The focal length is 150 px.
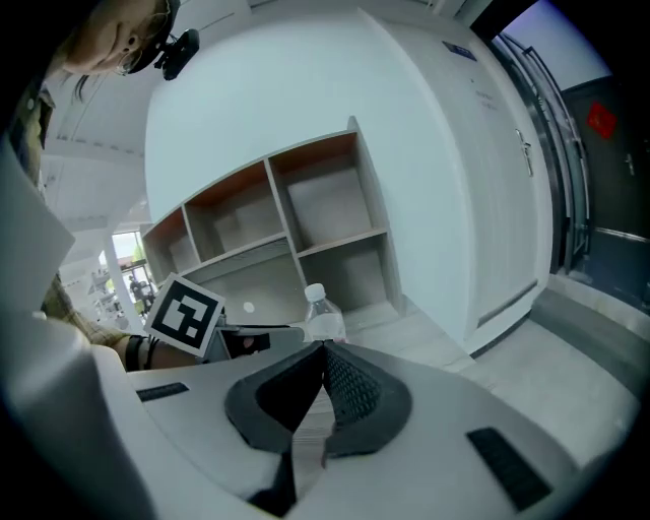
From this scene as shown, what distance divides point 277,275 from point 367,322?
1.152ft

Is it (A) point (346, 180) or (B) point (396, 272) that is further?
(A) point (346, 180)

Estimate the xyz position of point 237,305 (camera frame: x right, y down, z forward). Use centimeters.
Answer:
(-36.7, 16.9, 58.6)

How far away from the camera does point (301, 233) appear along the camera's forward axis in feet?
1.671

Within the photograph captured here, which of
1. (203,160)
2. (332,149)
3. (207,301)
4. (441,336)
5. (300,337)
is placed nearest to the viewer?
(207,301)

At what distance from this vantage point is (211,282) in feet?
1.846

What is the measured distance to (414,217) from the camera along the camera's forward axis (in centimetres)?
49.0

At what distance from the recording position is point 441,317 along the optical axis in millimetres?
586

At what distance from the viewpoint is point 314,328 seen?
0.252m

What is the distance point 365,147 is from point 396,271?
0.343 m

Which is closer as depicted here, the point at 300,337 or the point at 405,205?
the point at 300,337

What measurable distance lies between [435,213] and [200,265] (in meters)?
0.835

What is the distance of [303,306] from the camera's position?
574 mm

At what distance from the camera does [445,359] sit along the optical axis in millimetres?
241

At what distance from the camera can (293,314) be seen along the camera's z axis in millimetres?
584

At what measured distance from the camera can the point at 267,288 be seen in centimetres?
56.3

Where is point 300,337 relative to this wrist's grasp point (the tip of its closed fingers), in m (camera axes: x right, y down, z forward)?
(-0.025, 0.046, 0.089)

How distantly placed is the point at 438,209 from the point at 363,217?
0.304 m

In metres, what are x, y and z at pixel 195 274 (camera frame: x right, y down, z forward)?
(-0.552, 0.041, 0.544)

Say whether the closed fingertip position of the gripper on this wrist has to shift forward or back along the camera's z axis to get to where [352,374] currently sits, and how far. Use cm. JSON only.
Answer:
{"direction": "back", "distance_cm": 3.4}

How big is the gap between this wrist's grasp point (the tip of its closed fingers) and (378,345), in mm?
329

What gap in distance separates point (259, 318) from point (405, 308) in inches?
22.30

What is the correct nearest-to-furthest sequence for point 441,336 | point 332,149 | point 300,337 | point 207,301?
1. point 207,301
2. point 300,337
3. point 441,336
4. point 332,149

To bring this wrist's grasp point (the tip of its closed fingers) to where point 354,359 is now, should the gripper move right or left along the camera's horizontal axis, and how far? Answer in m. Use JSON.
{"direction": "right", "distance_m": 0.025}

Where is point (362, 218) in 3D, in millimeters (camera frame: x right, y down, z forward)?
(130, -158, 499)

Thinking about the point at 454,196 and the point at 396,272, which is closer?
the point at 396,272

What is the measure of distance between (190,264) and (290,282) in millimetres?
471
